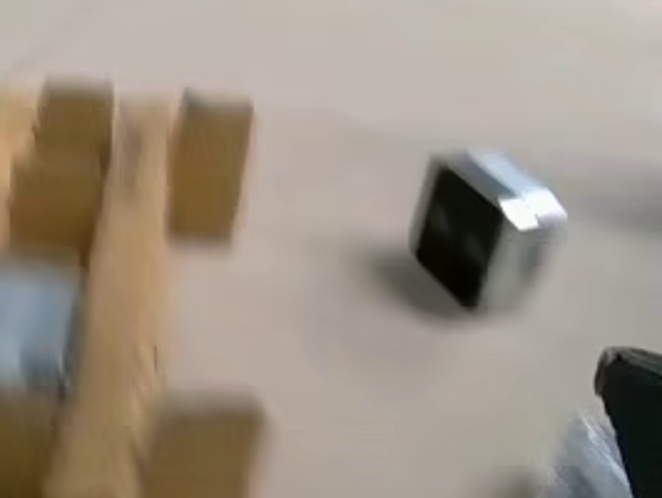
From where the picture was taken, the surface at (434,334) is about 0.306m away.
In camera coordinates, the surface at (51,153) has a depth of 0.305m.
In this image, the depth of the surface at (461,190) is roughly 0.314m.
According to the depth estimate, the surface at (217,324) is 0.293m from the camera.
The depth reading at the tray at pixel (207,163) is 0.317m.
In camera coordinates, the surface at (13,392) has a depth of 0.191m.
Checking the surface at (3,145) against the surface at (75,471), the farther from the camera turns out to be the surface at (3,145).
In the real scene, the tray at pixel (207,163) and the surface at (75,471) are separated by 0.149m, point to point.
